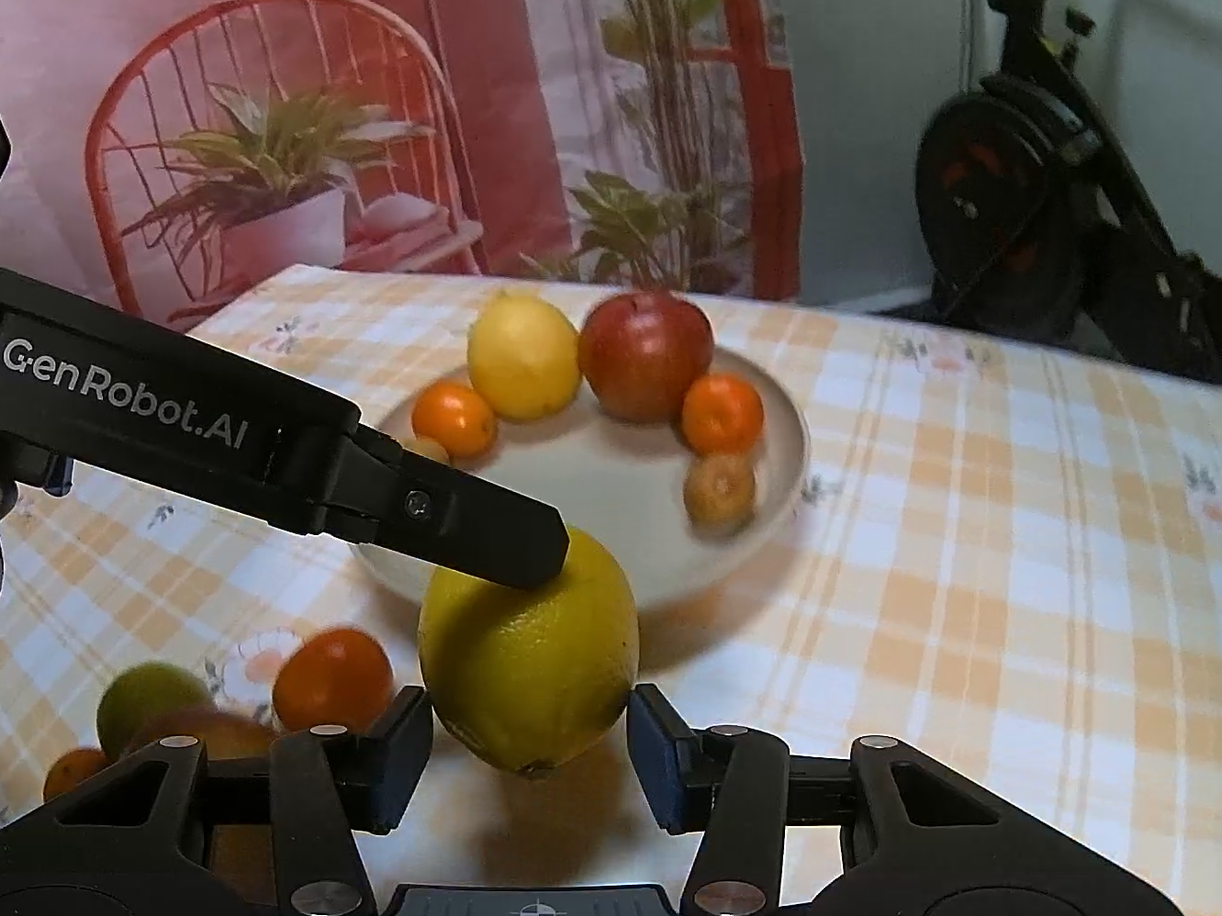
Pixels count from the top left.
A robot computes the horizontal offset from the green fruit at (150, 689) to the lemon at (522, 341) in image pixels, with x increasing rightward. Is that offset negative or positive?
positive
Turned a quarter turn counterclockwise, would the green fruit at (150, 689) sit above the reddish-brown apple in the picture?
no
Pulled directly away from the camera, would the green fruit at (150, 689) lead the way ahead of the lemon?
no
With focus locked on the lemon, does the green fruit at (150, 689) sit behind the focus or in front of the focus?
in front of the focus
